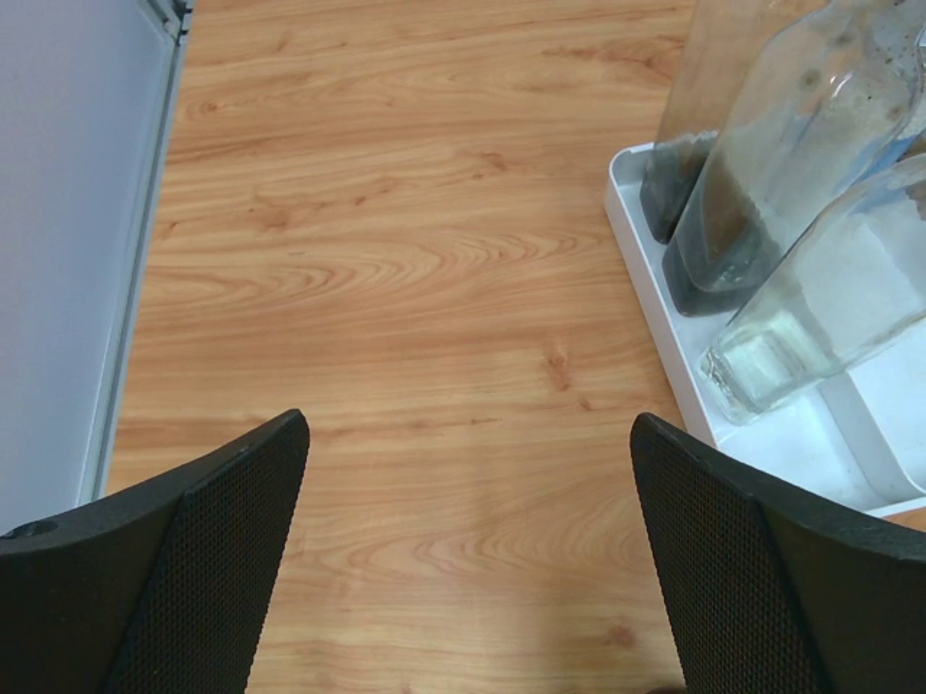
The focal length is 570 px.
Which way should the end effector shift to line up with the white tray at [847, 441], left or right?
Right
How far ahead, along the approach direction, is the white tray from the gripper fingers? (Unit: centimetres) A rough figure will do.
11 cm
